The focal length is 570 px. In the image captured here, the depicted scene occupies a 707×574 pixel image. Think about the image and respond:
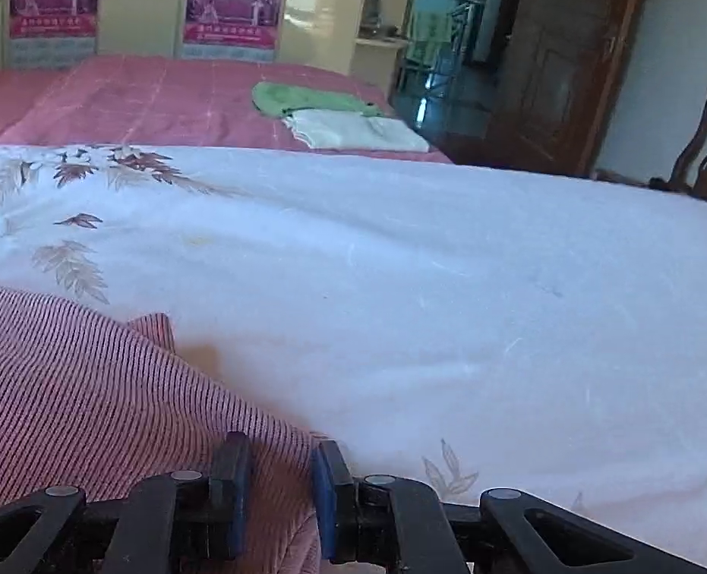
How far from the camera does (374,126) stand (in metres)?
1.25

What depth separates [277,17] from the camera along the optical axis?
2.17 meters

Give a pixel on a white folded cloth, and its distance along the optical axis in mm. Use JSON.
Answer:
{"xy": [355, 130], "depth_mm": 1201}

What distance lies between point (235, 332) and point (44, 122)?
105.5 centimetres

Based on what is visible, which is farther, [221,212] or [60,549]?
[221,212]

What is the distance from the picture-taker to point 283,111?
1.26 metres

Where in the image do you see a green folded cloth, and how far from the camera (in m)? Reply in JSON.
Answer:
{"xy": [309, 99], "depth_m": 1.381}

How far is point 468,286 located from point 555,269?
6.6 centimetres

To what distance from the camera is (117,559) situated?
6.3 cm

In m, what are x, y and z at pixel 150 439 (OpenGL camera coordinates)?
(-0.046, -0.035, -0.121)

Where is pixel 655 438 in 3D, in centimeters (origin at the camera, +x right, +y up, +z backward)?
(12.5, -5.9, -20.2)

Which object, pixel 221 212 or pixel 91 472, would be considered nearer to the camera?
pixel 91 472

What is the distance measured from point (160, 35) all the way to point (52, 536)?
238.0 centimetres

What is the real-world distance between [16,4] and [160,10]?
2.018 feet

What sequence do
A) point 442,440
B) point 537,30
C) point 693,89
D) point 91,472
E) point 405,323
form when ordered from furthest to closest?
1. point 537,30
2. point 693,89
3. point 405,323
4. point 442,440
5. point 91,472

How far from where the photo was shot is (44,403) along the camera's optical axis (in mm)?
116

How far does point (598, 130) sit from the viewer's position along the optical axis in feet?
8.38

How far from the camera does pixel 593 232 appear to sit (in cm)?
35.3

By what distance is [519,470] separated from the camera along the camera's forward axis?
0.18m
